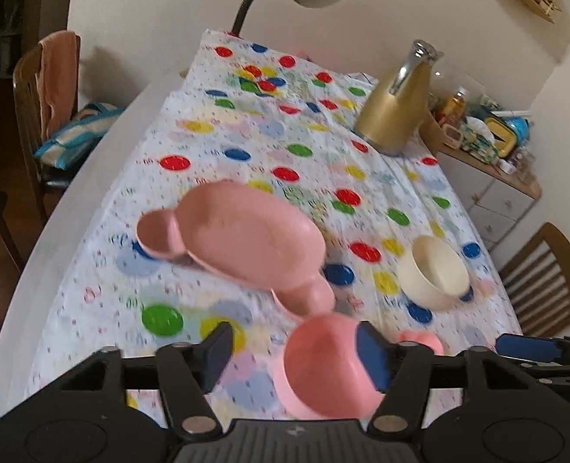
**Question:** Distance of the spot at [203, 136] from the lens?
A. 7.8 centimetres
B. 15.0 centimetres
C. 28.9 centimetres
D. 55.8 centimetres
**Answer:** D

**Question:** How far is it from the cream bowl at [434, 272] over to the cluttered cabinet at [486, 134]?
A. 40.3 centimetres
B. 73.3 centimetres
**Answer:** B

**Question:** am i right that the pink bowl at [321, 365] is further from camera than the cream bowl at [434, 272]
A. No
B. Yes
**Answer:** A

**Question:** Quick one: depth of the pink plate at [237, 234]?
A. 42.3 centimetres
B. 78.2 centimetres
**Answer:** A

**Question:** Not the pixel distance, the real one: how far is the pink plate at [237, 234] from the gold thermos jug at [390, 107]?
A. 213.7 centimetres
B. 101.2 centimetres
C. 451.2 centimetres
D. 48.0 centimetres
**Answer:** D

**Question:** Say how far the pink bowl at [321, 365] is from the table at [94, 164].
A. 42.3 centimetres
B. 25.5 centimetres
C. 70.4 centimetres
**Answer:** A

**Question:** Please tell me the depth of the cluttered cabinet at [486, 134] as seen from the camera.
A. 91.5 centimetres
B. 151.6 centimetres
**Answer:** A

